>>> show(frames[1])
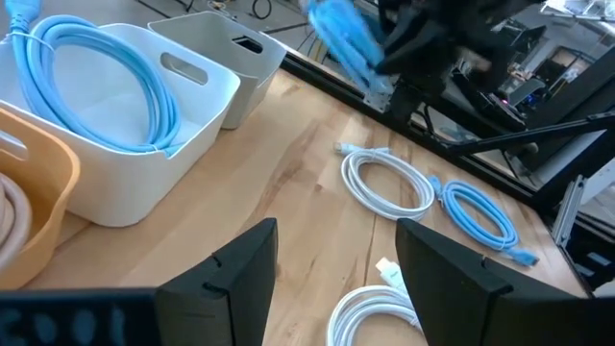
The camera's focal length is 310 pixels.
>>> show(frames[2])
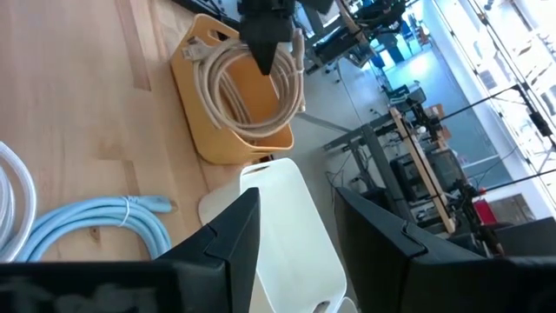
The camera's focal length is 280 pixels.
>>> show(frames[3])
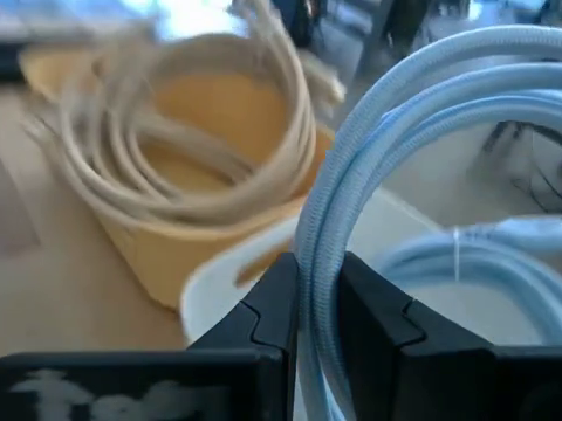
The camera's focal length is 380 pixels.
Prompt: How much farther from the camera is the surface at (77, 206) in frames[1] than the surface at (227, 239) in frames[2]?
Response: 15.2cm.

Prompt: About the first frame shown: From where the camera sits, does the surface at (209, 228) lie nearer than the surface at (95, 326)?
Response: No.

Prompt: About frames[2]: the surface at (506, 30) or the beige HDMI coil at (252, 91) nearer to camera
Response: The beige HDMI coil at (252, 91).

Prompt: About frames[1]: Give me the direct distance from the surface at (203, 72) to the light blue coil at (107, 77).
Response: Approximately 9.4cm.

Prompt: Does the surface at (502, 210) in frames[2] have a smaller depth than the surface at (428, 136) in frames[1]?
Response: No.

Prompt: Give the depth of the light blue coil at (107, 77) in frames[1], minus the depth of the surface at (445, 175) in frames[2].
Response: -260.3cm.

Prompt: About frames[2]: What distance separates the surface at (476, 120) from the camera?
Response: Approximately 384.0cm.

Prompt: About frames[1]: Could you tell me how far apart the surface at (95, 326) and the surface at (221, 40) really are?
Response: Approximately 52.3cm.

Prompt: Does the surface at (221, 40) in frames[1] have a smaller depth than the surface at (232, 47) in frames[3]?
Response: No.

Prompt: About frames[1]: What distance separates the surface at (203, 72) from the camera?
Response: Approximately 33.9cm.

